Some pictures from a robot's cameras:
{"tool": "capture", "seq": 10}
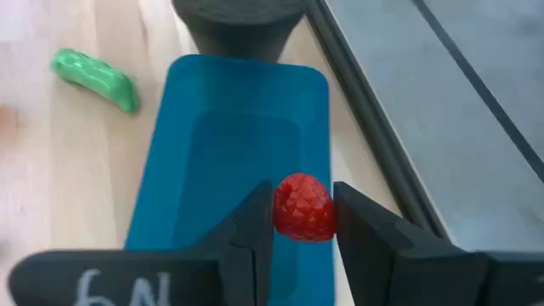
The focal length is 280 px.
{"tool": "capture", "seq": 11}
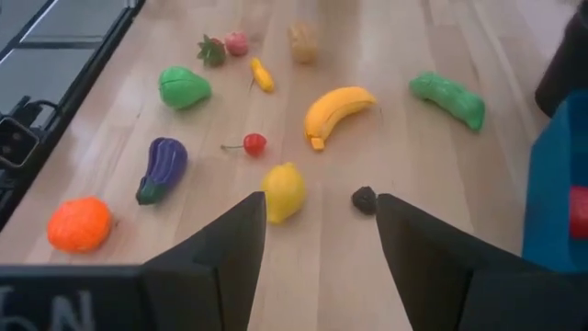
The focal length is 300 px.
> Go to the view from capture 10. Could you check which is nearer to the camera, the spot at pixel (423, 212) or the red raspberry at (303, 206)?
The red raspberry at (303, 206)
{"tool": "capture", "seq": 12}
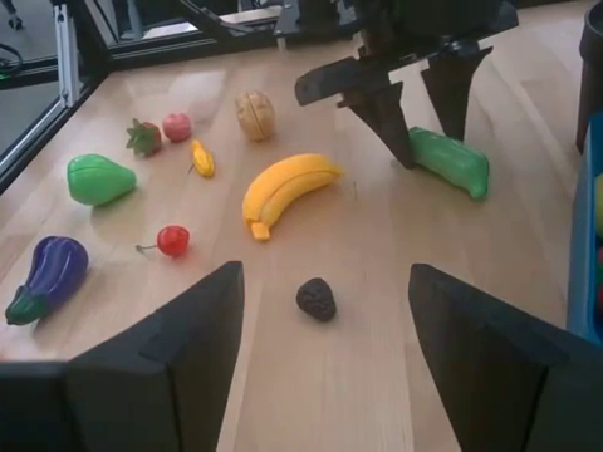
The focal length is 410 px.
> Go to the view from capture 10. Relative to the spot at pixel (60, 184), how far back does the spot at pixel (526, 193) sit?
99.6 cm
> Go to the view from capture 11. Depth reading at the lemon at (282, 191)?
26.6 cm
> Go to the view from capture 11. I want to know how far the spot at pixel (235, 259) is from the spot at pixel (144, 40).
51.3 cm
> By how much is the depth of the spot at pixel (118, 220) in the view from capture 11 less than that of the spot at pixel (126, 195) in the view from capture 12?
9.9 cm
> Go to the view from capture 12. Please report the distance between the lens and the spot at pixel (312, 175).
33.7 cm
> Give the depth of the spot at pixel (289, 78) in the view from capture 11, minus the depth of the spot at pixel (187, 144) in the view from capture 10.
13.7 cm
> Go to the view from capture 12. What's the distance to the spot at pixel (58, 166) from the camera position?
47.2 cm
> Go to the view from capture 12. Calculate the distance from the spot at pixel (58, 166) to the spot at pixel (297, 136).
28.9 cm
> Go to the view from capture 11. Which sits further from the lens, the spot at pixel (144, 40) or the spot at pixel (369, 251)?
The spot at pixel (144, 40)
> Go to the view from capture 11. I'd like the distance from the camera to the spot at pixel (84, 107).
39.9 cm
